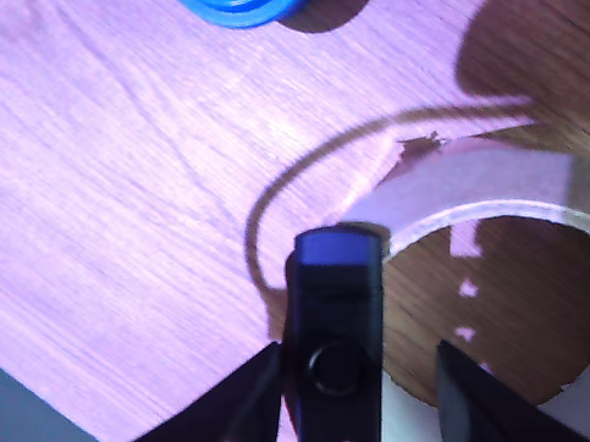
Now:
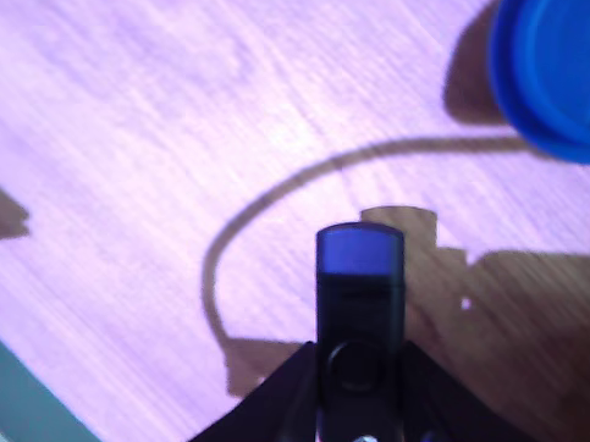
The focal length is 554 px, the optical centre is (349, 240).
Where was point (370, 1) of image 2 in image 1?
out of view
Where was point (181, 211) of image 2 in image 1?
[7, 143]
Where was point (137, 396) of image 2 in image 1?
[3, 310]
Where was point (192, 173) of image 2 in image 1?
[10, 109]
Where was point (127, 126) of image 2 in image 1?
out of view
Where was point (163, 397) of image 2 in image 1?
[23, 307]
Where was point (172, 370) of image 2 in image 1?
[27, 281]
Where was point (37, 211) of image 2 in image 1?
out of view
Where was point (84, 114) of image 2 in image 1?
out of view
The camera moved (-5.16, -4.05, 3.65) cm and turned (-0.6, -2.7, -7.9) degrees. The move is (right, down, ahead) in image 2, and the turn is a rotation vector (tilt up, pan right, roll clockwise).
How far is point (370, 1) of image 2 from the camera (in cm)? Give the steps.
In image 1: out of view, so can't triangulate
Estimated depth ≈ 12.9 cm
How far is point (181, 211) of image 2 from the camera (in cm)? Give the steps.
In image 1: (7, 143)
Lens distortion: small
With the camera's turn undone = (7, 143) rotated by (0.6, 2.7, 7.9) degrees = (58, 96)
Shift in x = 58 - 181 = -123 px
Pixels from centre = 58 - 349 = -291 px
Depth = (focal length × move right - pixels from centre × move ahead) / shift = (554 × (-5.16) - (-291) × 3.65) / (-123) = (-2858.64 - (-1062.15)) / (-123) = -1796.49 / (-123) = 14.6 cm
